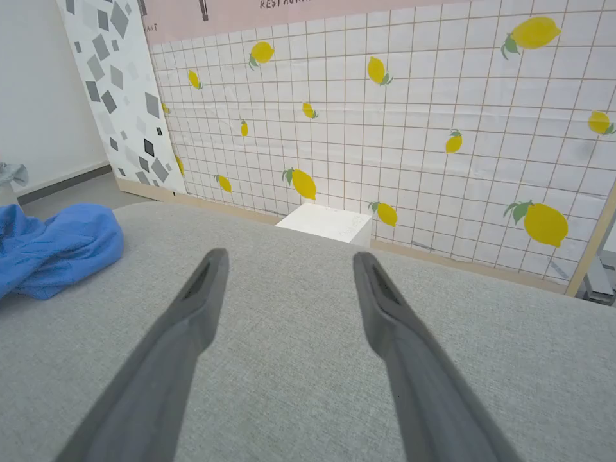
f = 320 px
Depth estimate for the spot at (73, 46), please. Report lengths in centimetres.
118.7
How far away from the viewer does the spot at (15, 323) sit in centimetres?
27.2
camera distance: the spot at (269, 66) less than the spot at (60, 222)?
no
Which of these is closer to the viewer: the spot at (161, 230) or the spot at (32, 375)?
spot at (32, 375)
What distance separates the spot at (342, 283) from the camera in centimetres?
30.4
